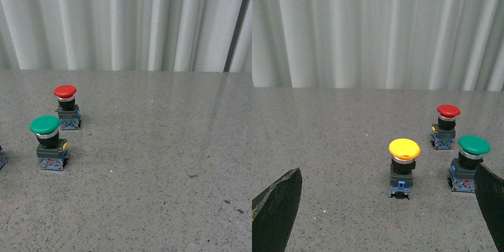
1. Would you say the green button at pixel [472, 145] is left or right of the gripper?
Right
2. how far ahead along the gripper direction is the green button at pixel [472, 145]
Answer in m.
0.140 m
